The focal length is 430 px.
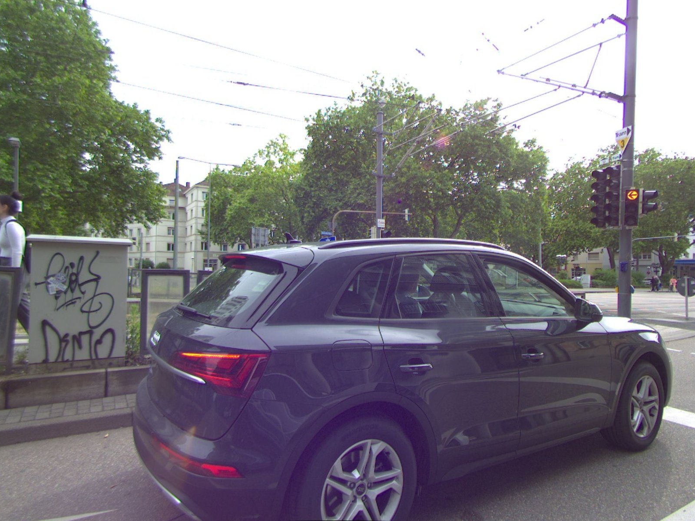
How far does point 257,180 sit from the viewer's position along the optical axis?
5671 centimetres

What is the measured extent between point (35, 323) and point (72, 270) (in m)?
0.55

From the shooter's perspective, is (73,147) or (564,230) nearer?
(73,147)

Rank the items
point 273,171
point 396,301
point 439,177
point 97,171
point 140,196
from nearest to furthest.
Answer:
point 396,301, point 97,171, point 140,196, point 439,177, point 273,171

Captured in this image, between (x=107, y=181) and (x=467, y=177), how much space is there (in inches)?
1246

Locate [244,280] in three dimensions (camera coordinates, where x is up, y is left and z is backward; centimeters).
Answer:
(-14, 75, -311)

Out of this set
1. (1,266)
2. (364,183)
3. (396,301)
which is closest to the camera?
(396,301)

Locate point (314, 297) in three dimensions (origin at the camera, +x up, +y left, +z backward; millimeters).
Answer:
(-182, 171, -2194)

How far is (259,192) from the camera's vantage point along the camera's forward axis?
54050mm

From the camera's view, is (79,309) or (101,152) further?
(101,152)

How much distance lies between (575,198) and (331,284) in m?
82.2

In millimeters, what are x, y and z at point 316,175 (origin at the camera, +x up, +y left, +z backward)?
(9499, 3611, -49762)

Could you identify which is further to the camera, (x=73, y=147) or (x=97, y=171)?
(x=97, y=171)

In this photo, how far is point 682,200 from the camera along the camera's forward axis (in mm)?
59304

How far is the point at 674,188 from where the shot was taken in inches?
2317

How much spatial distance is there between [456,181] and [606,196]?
2755 centimetres

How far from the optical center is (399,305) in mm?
3608

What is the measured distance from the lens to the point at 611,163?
978 cm

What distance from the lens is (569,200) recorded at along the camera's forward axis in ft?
249

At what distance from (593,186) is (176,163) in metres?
28.3

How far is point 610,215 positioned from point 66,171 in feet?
102

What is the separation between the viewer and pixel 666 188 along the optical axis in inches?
2339

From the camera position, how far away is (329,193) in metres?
44.9
